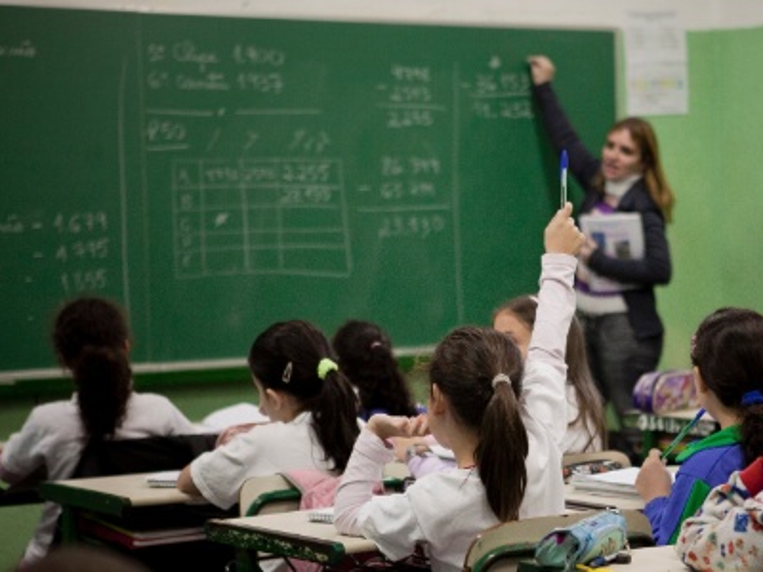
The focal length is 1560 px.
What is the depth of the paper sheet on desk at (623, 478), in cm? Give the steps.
Edge pixels: (568, 482), (674, 479)
Actual size ≈ 24.9 cm
Size in the image = √((674 − 568)² + (482 − 479)²) = 106 px
Distance from the camera = focal length × actual size ÷ size in the image = 1560 × 24.9 ÷ 106 = 366.5 cm
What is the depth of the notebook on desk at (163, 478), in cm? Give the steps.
Edge pixels: (146, 479), (178, 479)
Actual size ≈ 8.6 cm
Size in the image = 178 − 146 = 32 px
Distance from the camera = focal length × actual size ÷ size in the image = 1560 × 8.6 ÷ 32 = 419.2 cm
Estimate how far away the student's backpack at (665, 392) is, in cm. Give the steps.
Edge pixels: (633, 391), (695, 391)
Actual size ≈ 22.4 cm
Size in the image = 695 − 633 = 62 px
Distance from the camera = focal length × actual size ÷ size in the image = 1560 × 22.4 ÷ 62 = 563.6 cm
